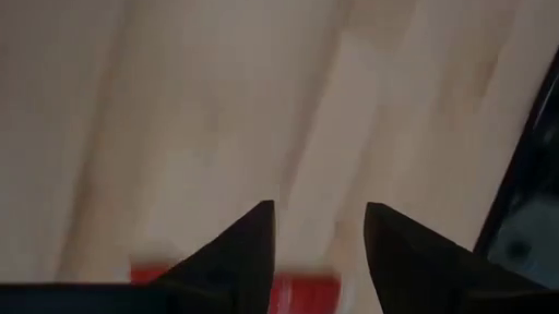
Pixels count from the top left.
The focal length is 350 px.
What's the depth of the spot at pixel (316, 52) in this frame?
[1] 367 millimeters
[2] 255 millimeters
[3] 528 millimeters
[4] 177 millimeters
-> [2] 255 millimeters
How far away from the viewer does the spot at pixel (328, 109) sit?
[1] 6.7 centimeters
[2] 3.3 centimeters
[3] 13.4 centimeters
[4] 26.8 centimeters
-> [4] 26.8 centimeters
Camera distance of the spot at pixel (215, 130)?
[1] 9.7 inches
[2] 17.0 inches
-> [1] 9.7 inches
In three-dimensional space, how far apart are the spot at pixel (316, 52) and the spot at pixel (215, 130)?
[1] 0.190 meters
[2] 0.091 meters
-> [2] 0.091 meters
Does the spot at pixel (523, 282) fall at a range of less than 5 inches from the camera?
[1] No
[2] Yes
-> [2] Yes
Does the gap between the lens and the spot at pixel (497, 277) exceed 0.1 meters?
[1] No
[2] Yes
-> [1] No
